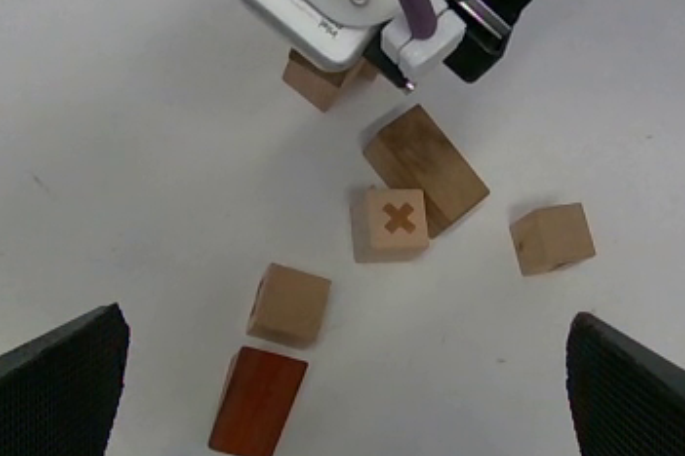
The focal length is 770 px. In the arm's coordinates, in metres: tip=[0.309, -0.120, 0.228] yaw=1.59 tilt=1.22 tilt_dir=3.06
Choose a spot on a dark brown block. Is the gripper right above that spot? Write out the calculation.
Dark brown block: at (264, 379)
Spot straight below the gripper: (238, 413)
Gap right in the image ≈ 0.009 m
Gap up in the image ≈ 0.014 m
Image right, in the arm's axes = (cos(yaw), sin(yaw)) = (cos(1.59), sin(1.59)) = (-0.019, 1.000)
Image up, in the arm's axes = (-sin(yaw), cos(yaw)) = (-1.000, -0.019)
Move = gap right * image right + gap up * image up = 0.009 * (-0.019, 1.000) + 0.014 * (-1.000, -0.019) = (-0.014, 0.009) m
Target = tip + move = (0.309, -0.120) + (-0.014, 0.009) = (0.295, -0.111) m
Distance to move = sqrt((-0.014)^2 + 0.009^2) = 0.017 m
Lined up (within 0.02 m)? 0.017 < 0.02, so yes
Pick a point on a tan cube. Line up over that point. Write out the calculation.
Tan cube: at (551, 236)
Spot straight below the gripper: (238, 413)
Gap right in the image ≈ 0.152 m
Gap up in the image ≈ 0.094 m
Image right, in the arm's axes = (cos(yaw), sin(yaw)) = (cos(1.59), sin(1.59)) = (-0.019, 1.000)
Image up, in the arm's axes = (-sin(yaw), cos(yaw)) = (-1.000, -0.019)
Move = gap right * image right + gap up * image up = 0.152 * (-0.019, 1.000) + 0.094 * (-1.000, -0.019) = (-0.097, 0.150) m
Target = tip + move = (0.309, -0.120) + (-0.097, 0.150) = (0.212, 0.030) m
Distance to move = sqrt((-0.097)^2 + 0.150^2) = 0.179 m
Lined up already (within 0.02 m)? 0.179 >= 0.02, so no
